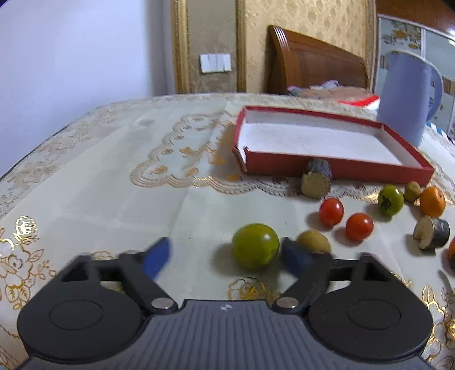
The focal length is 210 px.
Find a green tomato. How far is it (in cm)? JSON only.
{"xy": [255, 243], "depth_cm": 14.0}
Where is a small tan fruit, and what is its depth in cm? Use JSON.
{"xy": [312, 240], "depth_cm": 14.3}
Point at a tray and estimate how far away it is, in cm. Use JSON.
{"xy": [275, 141], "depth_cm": 33.1}
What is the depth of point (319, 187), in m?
0.209
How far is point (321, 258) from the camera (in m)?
0.092
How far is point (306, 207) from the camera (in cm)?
20.7
